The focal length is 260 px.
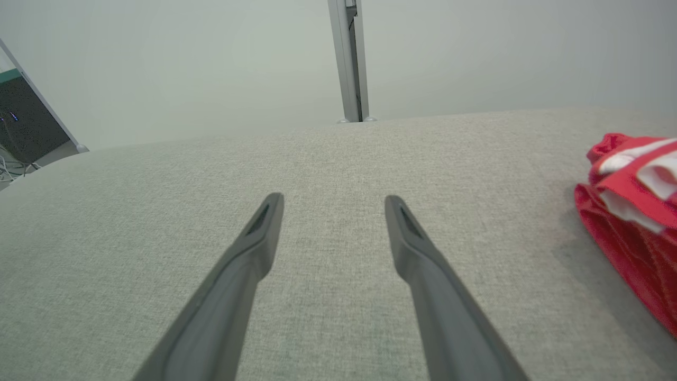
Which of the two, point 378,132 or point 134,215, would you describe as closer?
point 134,215

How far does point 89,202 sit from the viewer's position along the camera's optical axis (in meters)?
0.30

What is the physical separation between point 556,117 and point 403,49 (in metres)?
0.36

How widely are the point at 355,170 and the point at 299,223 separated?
8.6 cm

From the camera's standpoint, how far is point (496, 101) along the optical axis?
596 millimetres

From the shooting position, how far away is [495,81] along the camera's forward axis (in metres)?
0.57

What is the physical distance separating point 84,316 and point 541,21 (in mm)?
783

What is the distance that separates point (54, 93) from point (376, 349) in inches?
44.68

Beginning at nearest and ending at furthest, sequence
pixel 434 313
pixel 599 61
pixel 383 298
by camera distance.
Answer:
pixel 434 313
pixel 383 298
pixel 599 61

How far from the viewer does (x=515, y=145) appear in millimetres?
266

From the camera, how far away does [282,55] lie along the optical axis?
610mm

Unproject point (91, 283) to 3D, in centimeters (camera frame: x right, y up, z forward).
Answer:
(-19.5, -7.6, 19.8)

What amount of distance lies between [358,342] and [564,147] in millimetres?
272

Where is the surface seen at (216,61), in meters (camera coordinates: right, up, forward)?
(-0.297, 0.311, 0.633)

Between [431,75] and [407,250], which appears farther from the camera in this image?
[431,75]

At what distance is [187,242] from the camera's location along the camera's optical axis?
0.22 meters

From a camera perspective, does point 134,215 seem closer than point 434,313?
No

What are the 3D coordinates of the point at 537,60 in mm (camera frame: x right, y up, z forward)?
(420, 267, 530)

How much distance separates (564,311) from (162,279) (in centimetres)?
26.0

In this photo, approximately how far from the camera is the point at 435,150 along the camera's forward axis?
10.91 inches

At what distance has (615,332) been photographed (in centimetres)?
12.4

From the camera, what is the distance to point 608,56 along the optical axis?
1.634 feet

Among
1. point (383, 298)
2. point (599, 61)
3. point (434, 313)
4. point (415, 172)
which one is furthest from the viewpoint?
point (599, 61)
